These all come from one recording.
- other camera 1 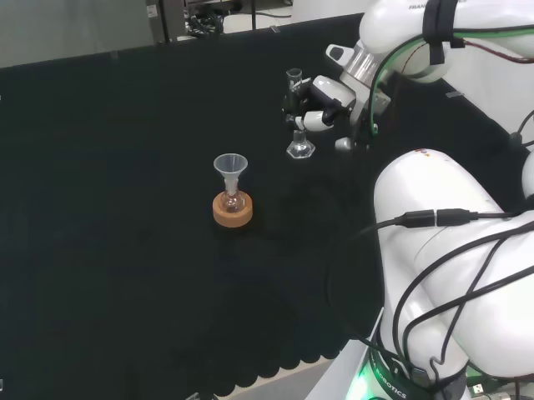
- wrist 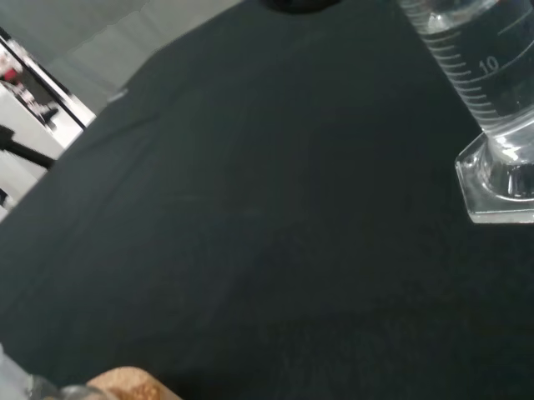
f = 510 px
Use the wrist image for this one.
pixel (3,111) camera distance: 2531 mm.
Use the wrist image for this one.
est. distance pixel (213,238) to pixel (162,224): 76 mm.
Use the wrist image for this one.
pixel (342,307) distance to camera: 234 mm.
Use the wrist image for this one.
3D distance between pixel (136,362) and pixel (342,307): 131 mm.
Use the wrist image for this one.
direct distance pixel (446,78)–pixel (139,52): 2020 mm.
